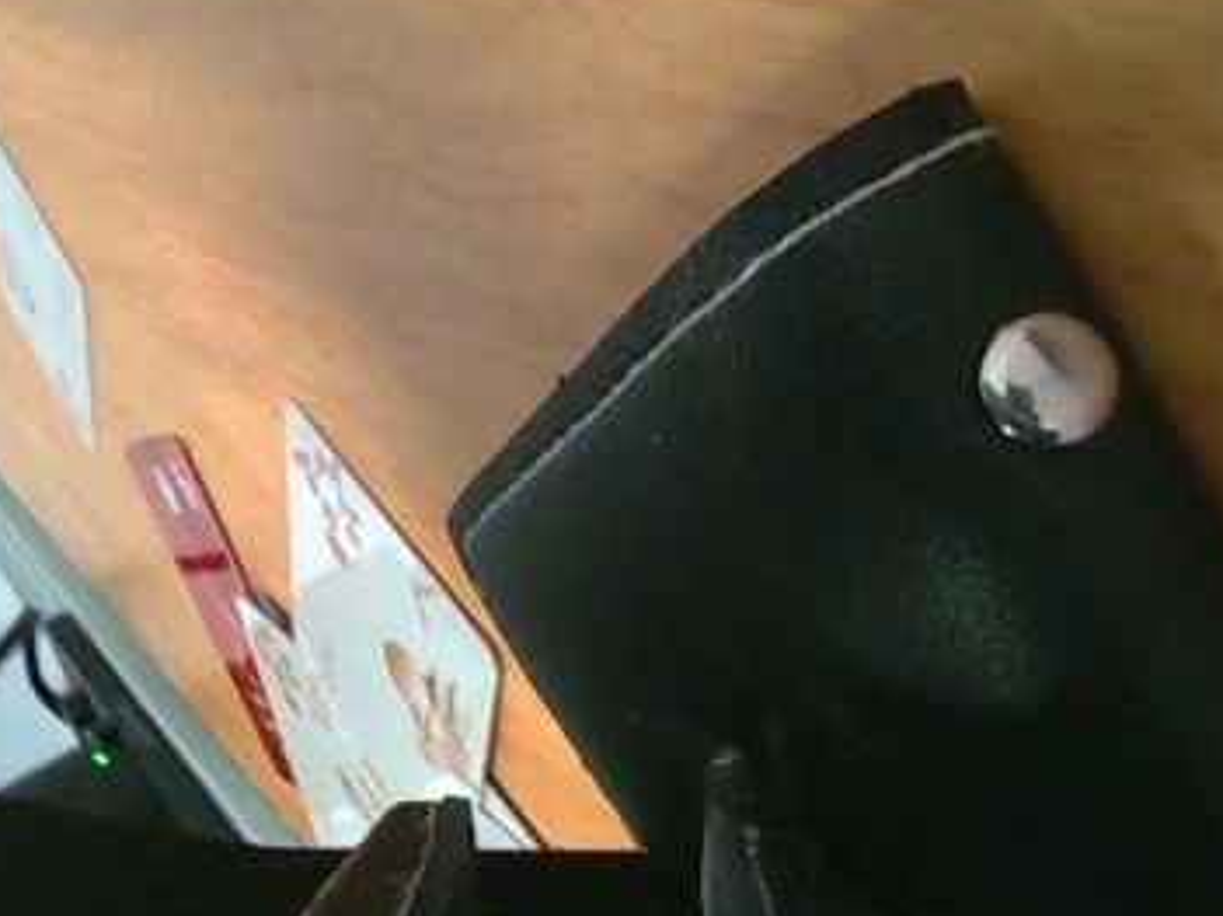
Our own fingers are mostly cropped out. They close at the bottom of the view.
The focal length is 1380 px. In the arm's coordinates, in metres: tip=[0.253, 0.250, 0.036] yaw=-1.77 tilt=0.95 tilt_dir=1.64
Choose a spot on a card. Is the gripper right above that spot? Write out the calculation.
Card: pixel (200, 552)
Spot straight below the gripper: (717, 789)
Error right in the picture ≈ -0.173 m
Error up in the picture ≈ -0.122 m, after correcting for the viewing angle (in raw pixels, the point is above the landing spot)
Picture right, in the arm's axes = (cos(yaw), sin(yaw)) = (cos(-1.77), sin(-1.77)) = (-0.198, -0.980)
Picture up, in the arm's axes = (-sin(yaw), cos(yaw)) = (0.980, -0.198)
Move = error right × picture right + error up × picture up = -0.173 × (-0.198, -0.980) + (-0.122) × (0.980, -0.198) = (-0.085, 0.194) m
Goal = tip + move = (0.253, 0.250) + (-0.085, 0.194) = (0.168, 0.444) m
Length of the move = √((-0.085)² + 0.194²) = 0.212 m
Lined up (within 0.02 m)? 0.212 ≥ 0.02, so no
